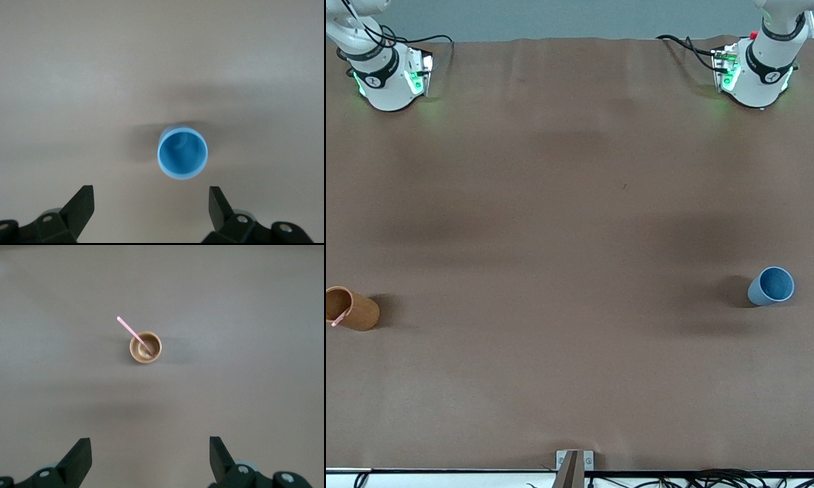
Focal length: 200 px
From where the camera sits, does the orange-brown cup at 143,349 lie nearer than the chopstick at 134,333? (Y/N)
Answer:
N
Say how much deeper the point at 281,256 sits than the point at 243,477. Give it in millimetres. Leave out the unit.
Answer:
516
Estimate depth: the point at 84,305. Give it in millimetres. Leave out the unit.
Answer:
634
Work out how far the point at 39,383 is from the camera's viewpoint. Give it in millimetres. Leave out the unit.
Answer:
656
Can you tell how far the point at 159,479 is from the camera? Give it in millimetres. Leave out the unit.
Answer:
671
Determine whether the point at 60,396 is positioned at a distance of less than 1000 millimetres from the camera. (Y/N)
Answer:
Y
